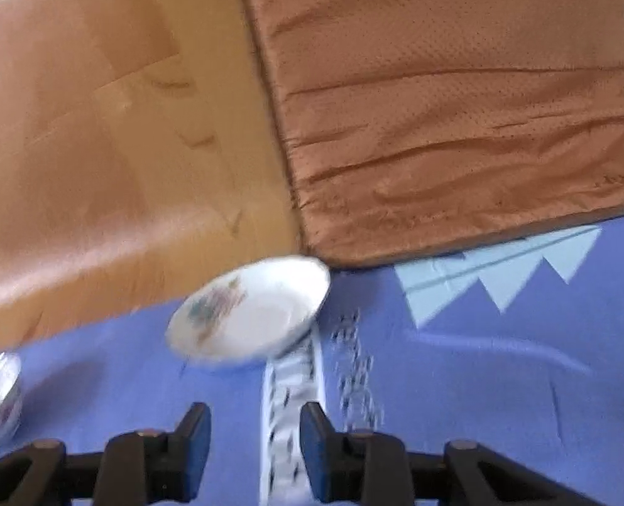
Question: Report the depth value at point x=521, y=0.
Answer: 321 mm.

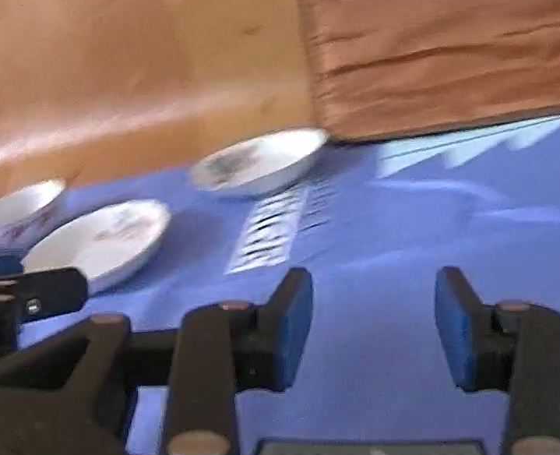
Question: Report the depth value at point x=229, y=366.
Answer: 79 mm.

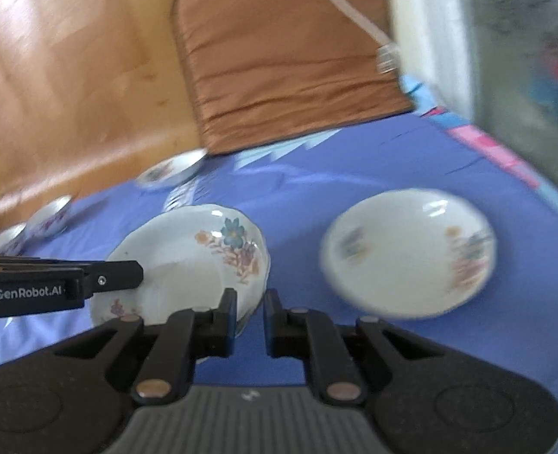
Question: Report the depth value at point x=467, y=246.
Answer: 197 mm.

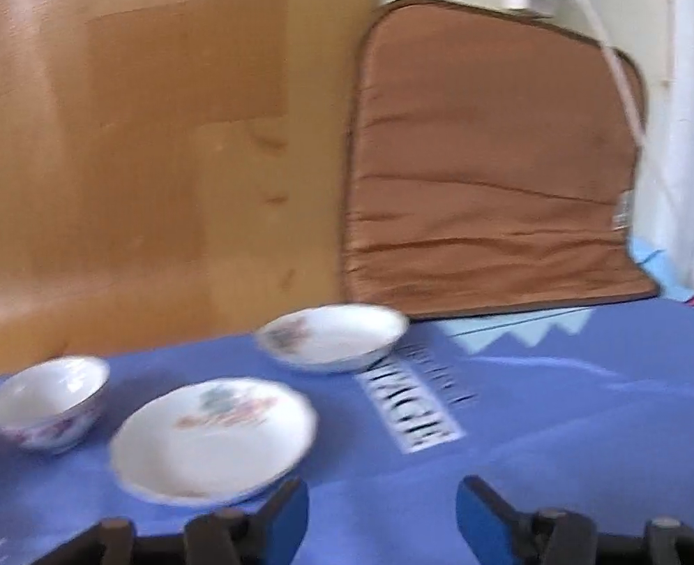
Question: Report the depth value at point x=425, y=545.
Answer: 214 mm.

